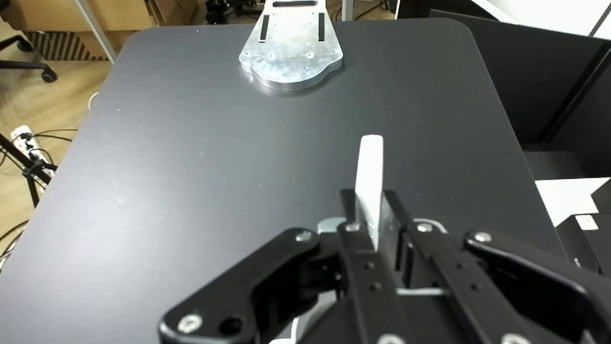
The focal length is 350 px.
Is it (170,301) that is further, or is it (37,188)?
(37,188)

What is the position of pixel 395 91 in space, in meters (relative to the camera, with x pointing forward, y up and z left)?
(0.609, 0.143, -0.154)

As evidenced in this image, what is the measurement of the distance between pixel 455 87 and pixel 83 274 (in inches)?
24.75

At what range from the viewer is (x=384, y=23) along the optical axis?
73.1 cm

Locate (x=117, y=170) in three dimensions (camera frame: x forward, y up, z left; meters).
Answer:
(0.536, 0.005, 0.290)

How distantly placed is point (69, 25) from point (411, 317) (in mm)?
2275

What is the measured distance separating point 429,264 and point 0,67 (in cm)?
246.9

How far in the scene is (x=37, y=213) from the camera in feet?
1.630

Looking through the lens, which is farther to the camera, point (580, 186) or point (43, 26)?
point (43, 26)

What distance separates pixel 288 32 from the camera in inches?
27.28

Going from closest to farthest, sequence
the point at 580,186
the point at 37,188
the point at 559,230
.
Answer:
1. the point at 559,230
2. the point at 580,186
3. the point at 37,188

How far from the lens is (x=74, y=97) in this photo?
185.9cm

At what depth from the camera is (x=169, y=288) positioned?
423 millimetres

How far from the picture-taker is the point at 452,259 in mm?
102

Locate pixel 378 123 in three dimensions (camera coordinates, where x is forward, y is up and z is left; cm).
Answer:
(56.6, 8.1, -11.6)

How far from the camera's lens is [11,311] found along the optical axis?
417 millimetres

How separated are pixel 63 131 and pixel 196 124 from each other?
4.964 ft

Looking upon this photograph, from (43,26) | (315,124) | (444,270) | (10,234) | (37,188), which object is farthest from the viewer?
(43,26)

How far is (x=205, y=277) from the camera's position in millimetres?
429

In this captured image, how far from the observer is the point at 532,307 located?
10.7 cm

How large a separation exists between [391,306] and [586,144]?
107.3 cm

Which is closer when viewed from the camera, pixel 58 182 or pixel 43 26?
pixel 58 182

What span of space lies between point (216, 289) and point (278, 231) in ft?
1.209
